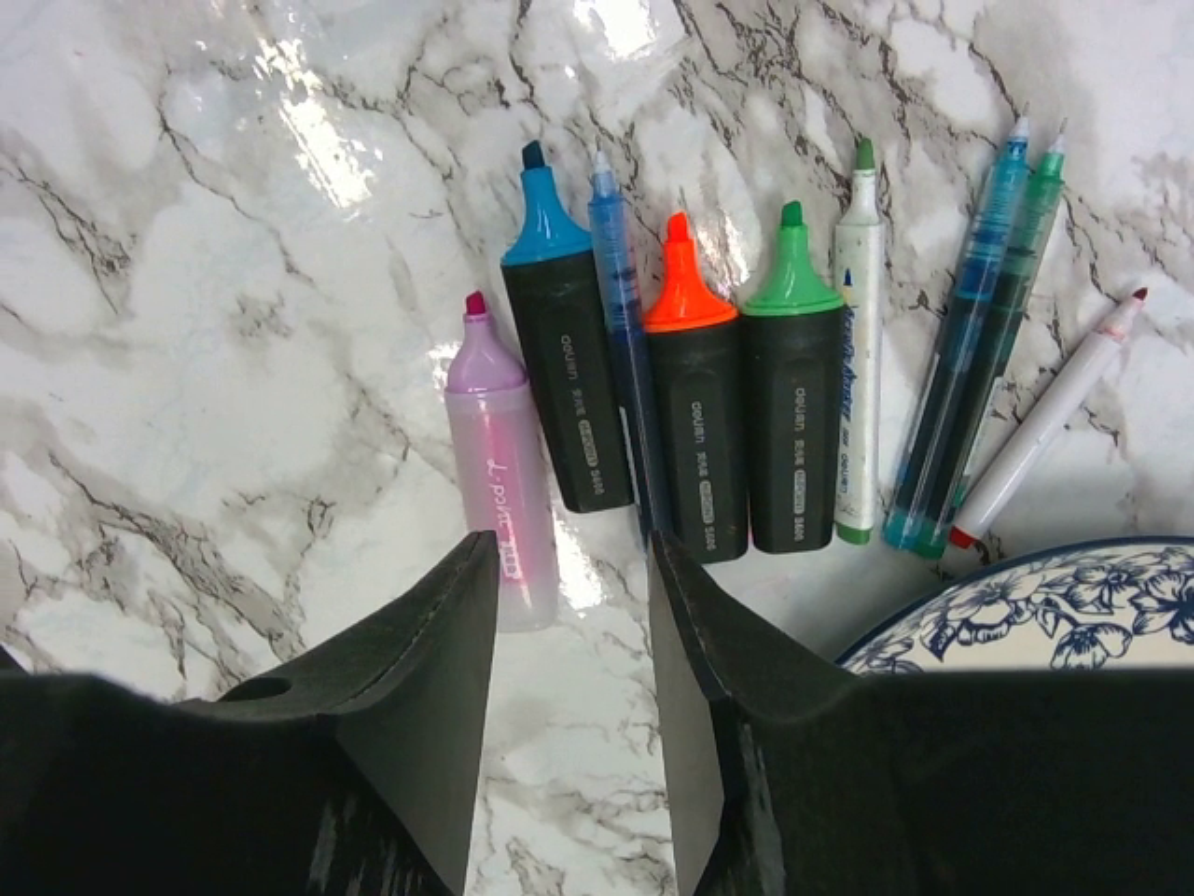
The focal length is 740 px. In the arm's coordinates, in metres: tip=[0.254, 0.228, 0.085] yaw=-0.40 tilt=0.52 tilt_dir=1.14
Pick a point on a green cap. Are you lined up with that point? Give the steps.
Green cap: at (793, 290)
Going straight down, the gripper lands at: (576, 451)
Error right in the image ≈ 0.056 m
Error up in the image ≈ 0.044 m
Image right, in the arm's axes = (cos(yaw), sin(yaw)) = (cos(-0.40), sin(-0.40)) = (0.921, -0.389)
Image up, in the arm's axes = (-sin(yaw), cos(yaw)) = (0.389, 0.921)
Move = error right * image right + error up * image up = 0.056 * (0.921, -0.389) + 0.044 * (0.389, 0.921) = (0.069, 0.019) m
Target = tip + move = (0.254, 0.228) + (0.069, 0.019) = (0.323, 0.247) m
Distance to move = sqrt(0.069^2 + 0.019^2) = 0.072 m
Lined up (within 0.02 m)? 0.072 >= 0.02, so no
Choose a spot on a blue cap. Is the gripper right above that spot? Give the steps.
Blue cap: at (549, 234)
Going straight down, the gripper lands at: (576, 451)
Error right in the image ≈ -0.005 m
Error up in the image ≈ 0.059 m
Image right, in the arm's axes = (cos(yaw), sin(yaw)) = (cos(-0.40), sin(-0.40)) = (0.921, -0.389)
Image up, in the arm's axes = (-sin(yaw), cos(yaw)) = (0.389, 0.921)
Move = error right * image right + error up * image up = -0.005 * (0.921, -0.389) + 0.059 * (0.389, 0.921) = (0.018, 0.056) m
Target = tip + move = (0.254, 0.228) + (0.018, 0.056) = (0.272, 0.284) m
Distance to move = sqrt(0.018^2 + 0.056^2) = 0.059 m
Lined up (within 0.02 m)? 0.059 >= 0.02, so no
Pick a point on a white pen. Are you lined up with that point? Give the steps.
White pen: at (1096, 353)
Going straight down, the gripper lands at: (576, 451)
Error right in the image ≈ 0.145 m
Error up in the image ≈ 0.025 m
Image right, in the arm's axes = (cos(yaw), sin(yaw)) = (cos(-0.40), sin(-0.40)) = (0.921, -0.389)
Image up, in the arm's axes = (-sin(yaw), cos(yaw)) = (0.389, 0.921)
Move = error right * image right + error up * image up = 0.145 * (0.921, -0.389) + 0.025 * (0.389, 0.921) = (0.143, -0.033) m
Target = tip + move = (0.254, 0.228) + (0.143, -0.033) = (0.397, 0.195) m
Distance to move = sqrt(0.143^2 + (-0.033)^2) = 0.147 m
Lined up (within 0.02 m)? 0.147 >= 0.02, so no
